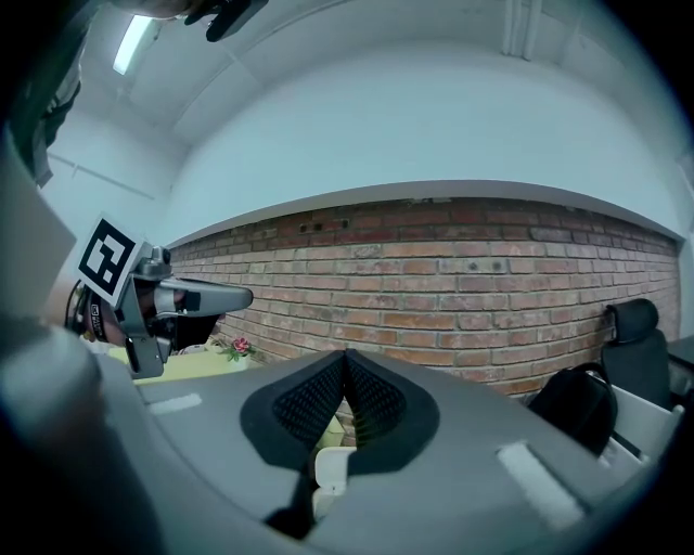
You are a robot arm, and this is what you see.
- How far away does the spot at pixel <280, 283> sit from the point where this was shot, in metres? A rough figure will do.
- 0.69 metres.
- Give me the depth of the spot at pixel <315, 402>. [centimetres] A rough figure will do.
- 7 centimetres.
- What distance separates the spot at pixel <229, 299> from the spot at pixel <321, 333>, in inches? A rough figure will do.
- 19 inches.
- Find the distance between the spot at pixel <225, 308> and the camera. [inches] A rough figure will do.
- 6 inches.
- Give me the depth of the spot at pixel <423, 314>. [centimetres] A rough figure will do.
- 49 centimetres.
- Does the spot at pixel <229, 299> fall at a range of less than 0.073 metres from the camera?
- No.
